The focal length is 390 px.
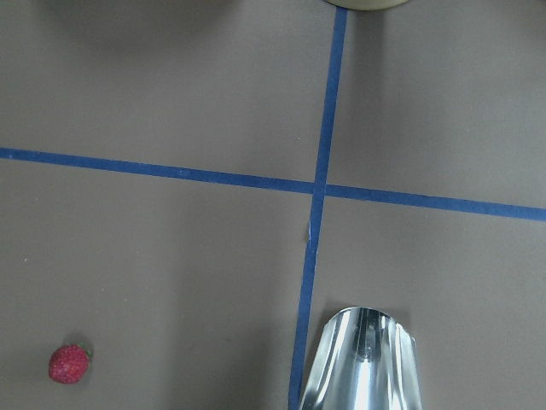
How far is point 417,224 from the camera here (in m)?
0.325

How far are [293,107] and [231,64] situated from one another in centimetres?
6.7

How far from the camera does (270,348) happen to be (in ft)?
1.095

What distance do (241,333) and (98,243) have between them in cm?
15.0

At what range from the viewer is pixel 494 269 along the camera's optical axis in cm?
31.8

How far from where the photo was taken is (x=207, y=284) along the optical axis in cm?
34.1

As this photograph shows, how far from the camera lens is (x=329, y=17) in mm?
340

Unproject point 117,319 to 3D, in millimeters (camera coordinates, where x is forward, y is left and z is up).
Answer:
(348, 138, -102)

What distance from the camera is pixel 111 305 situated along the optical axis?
0.349m

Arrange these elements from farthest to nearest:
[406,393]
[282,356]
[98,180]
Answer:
[98,180], [282,356], [406,393]

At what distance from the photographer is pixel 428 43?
1.083 feet

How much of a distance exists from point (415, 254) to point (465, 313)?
0.199 feet

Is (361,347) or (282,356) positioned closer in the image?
(361,347)

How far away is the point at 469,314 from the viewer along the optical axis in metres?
0.318

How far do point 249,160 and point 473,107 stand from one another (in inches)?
7.50

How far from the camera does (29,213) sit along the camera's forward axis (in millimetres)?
360

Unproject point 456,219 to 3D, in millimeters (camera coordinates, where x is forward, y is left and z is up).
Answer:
(322, -149, -13)

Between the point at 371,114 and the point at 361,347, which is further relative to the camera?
the point at 371,114

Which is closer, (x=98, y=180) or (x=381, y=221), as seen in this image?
(x=381, y=221)

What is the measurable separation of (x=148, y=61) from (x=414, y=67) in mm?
232

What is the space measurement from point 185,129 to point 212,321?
169 mm

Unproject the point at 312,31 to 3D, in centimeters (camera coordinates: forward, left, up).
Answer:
(34.1, -3.3, 14.9)

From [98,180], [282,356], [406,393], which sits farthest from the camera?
[98,180]
